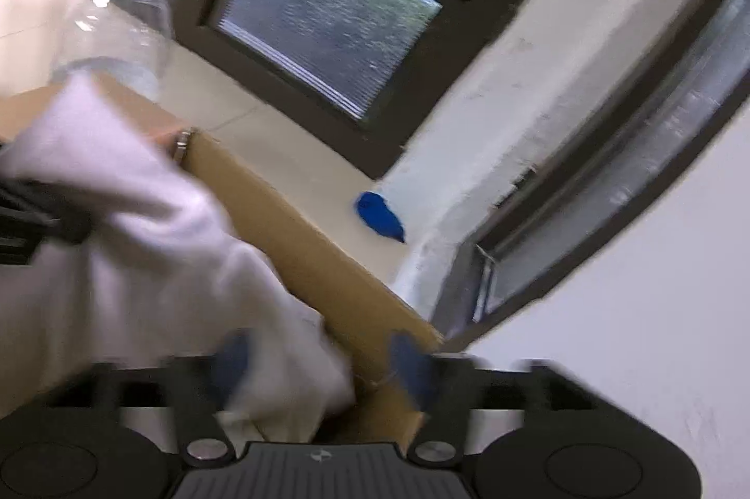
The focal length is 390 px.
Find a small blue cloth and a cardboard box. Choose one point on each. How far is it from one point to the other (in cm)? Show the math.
Small blue cloth: at (372, 208), depth ≈ 86.1 cm
Cardboard box: at (360, 309), depth ≈ 32.3 cm
Difference in the image plane ≈ 15.7 cm
Depth difference = 86.1 − 32.3 = 53.8 cm
Straight-line distance = √(difference in the image plane² + depth difference²) = √(15.7² + 53.8²) = 56.0 cm
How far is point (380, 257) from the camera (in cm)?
80.9
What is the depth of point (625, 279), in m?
0.194
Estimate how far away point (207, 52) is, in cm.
98.4
